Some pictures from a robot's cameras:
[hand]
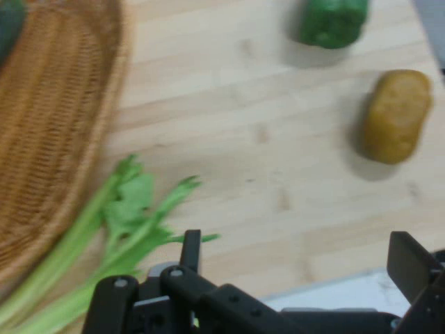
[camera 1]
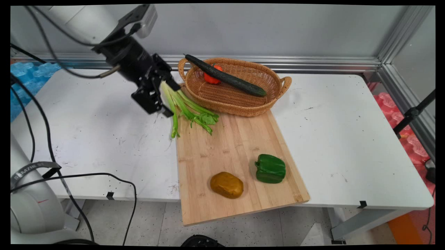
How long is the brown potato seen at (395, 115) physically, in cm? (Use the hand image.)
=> About 9.0 cm
